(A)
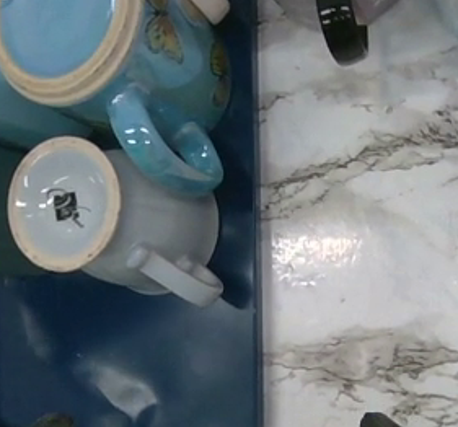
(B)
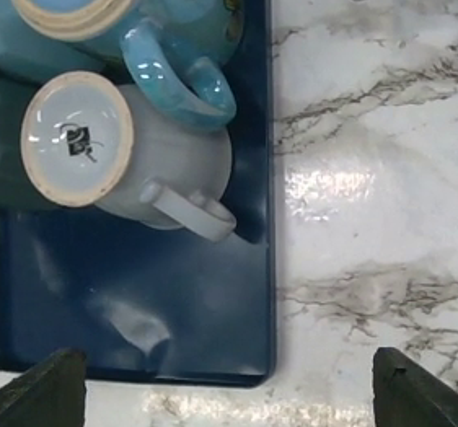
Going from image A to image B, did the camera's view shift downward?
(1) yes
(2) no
1
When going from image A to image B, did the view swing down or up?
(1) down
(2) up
1
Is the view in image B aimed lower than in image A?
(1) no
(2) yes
2
